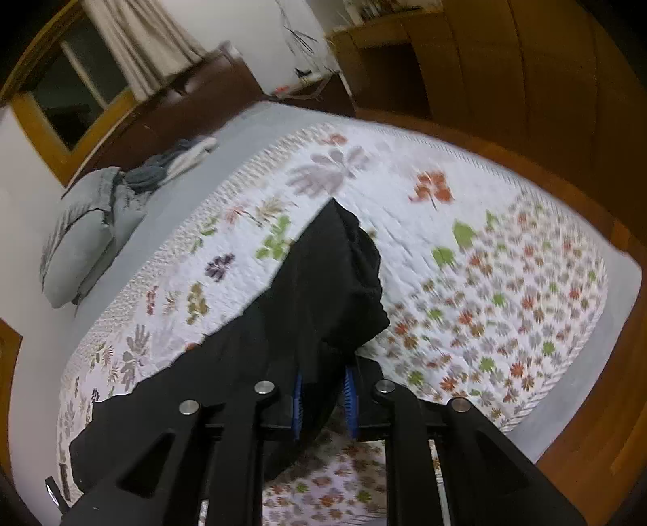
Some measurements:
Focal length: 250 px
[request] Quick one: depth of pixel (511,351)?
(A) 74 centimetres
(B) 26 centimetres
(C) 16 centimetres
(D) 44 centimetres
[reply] C
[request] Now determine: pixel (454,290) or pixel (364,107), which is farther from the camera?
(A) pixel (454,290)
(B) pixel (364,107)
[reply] B
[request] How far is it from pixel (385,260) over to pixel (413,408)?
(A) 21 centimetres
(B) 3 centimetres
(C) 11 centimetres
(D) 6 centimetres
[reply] A
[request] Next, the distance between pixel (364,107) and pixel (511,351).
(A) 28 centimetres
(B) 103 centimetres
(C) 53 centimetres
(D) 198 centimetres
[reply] D
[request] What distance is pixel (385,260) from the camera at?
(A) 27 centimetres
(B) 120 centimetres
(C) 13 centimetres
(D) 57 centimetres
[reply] A
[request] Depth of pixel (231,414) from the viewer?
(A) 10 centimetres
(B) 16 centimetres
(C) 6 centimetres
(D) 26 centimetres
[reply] C
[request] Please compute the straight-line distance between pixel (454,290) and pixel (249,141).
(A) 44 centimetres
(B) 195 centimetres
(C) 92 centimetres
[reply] C
